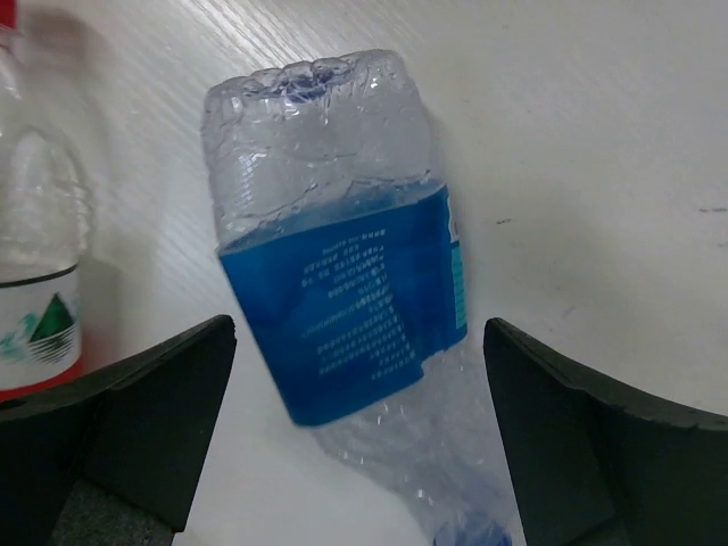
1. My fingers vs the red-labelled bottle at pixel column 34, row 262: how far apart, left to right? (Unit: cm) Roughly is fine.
14 cm to the left
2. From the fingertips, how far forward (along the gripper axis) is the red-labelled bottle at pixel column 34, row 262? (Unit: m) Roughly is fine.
0.04 m
